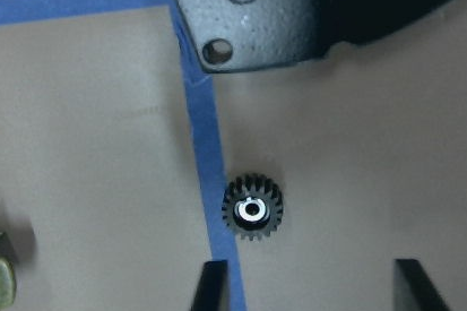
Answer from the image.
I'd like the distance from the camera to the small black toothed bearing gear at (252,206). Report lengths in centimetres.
about 18.7 cm

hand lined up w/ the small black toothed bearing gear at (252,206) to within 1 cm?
no

